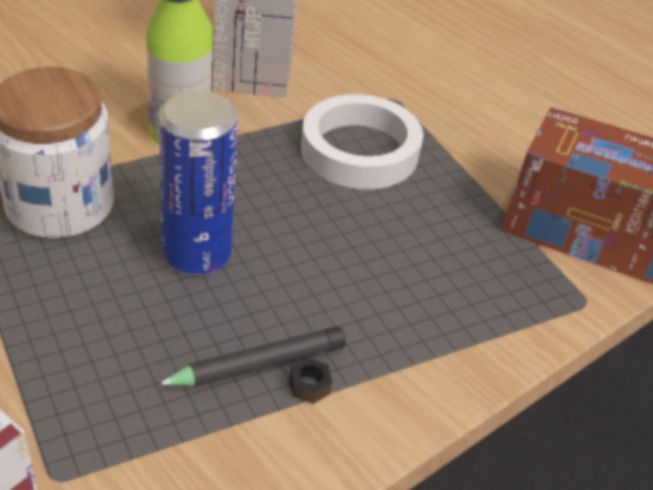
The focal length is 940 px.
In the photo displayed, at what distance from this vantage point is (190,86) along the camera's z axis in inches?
30.02

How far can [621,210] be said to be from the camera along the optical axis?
0.710 metres

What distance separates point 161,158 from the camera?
633 millimetres

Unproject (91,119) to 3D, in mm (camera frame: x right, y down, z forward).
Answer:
(-168, -90, 659)

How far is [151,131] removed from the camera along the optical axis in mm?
806

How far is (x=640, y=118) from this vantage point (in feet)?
2.957

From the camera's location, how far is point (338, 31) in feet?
3.181

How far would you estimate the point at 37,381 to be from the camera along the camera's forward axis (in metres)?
0.608

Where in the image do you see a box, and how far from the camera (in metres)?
(611,195), 0.706 metres

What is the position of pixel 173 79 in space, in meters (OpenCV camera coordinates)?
(-0.124, -0.134, 0.755)

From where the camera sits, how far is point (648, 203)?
698 millimetres

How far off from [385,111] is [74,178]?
29.4cm

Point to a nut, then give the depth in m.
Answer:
(311, 371), 0.633 m

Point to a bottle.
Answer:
[177, 44]

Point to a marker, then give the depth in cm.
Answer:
[259,358], 62.6 cm
